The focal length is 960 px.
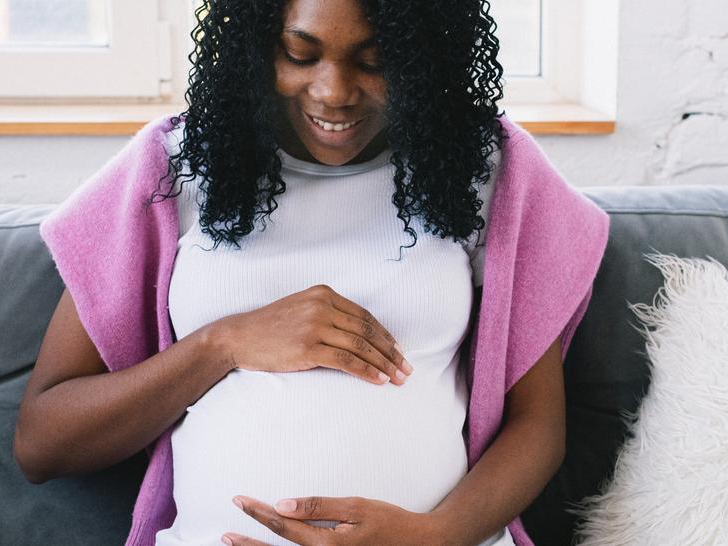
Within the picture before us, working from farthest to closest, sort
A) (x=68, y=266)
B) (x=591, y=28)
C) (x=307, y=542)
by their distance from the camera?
(x=591, y=28) → (x=68, y=266) → (x=307, y=542)

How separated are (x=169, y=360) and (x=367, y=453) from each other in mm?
249

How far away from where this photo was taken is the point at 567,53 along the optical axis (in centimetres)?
187

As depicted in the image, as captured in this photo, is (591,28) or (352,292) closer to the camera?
(352,292)

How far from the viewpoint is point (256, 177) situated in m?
1.14

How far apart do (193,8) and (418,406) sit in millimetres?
1051

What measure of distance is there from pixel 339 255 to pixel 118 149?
0.68m

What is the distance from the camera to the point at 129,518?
1.26 meters

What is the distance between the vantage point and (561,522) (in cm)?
129

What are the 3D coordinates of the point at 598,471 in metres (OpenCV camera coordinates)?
(0.32, 0.27, 1.29)

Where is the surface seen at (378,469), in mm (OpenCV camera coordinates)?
(16, 209, 1021)

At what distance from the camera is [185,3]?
70.6 inches

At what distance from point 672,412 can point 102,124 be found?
1.02 metres

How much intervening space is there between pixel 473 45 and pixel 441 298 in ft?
0.97

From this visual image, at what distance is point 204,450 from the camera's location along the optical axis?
1.07 meters

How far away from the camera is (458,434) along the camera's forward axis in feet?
3.75

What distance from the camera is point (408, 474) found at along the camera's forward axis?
1.04 metres

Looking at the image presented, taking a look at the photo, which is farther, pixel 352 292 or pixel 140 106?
pixel 140 106

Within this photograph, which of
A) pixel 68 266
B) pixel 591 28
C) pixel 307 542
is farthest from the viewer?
pixel 591 28

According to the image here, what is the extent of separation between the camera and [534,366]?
3.97ft

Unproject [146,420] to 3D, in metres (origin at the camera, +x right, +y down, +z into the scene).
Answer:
(-0.25, 0.17, 1.11)

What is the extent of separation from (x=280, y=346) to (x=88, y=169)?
760 millimetres

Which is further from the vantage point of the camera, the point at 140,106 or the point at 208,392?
the point at 140,106
